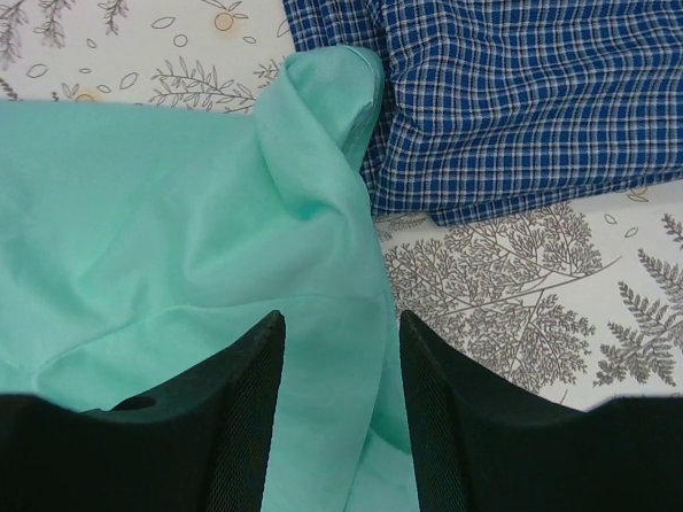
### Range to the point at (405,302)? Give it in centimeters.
That's 22.4 cm.

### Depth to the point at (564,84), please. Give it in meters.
I'd estimate 0.167 m.

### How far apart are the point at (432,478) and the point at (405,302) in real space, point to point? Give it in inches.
Just about 5.3 in.

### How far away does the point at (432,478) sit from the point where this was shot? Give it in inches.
About 3.6 in.

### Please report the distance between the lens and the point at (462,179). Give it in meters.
Roughly 0.185 m.

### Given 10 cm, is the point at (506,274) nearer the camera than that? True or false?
False

